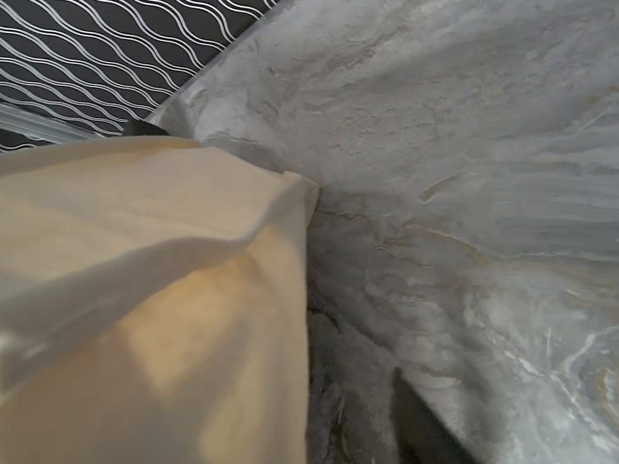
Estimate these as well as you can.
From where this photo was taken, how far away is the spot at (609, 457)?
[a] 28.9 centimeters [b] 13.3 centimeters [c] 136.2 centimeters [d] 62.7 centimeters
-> [b] 13.3 centimeters
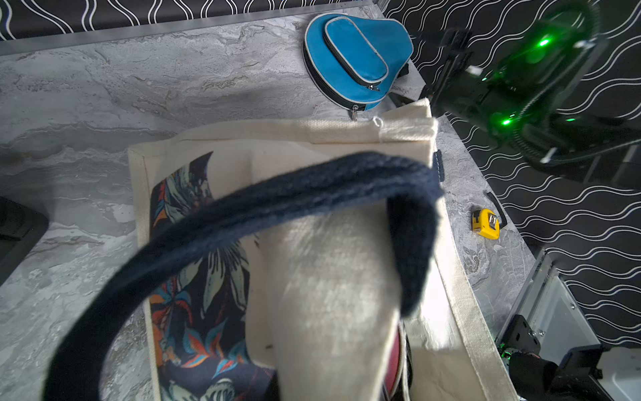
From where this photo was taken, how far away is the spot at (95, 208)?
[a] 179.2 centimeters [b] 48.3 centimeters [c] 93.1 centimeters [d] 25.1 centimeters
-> [d] 25.1 centimeters
